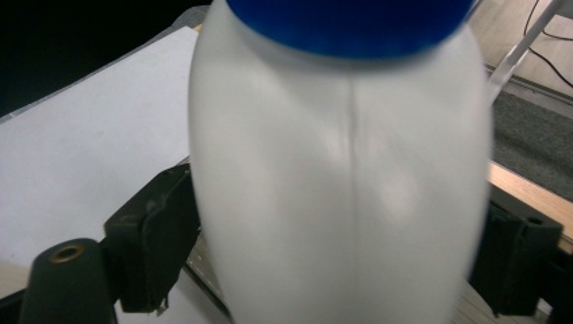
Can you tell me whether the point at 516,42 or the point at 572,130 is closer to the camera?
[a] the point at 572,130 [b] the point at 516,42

[a]

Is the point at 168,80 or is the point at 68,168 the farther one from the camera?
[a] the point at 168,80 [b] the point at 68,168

[a]

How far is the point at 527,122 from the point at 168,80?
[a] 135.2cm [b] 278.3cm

[a]

